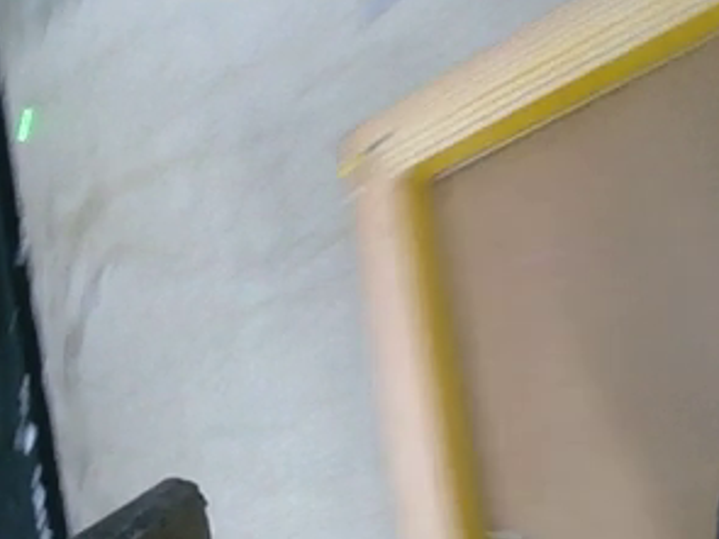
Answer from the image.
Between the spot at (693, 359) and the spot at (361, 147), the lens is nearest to the spot at (693, 359).
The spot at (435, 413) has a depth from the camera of 8.4 inches.
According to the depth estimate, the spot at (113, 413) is 12.8 inches from the camera.
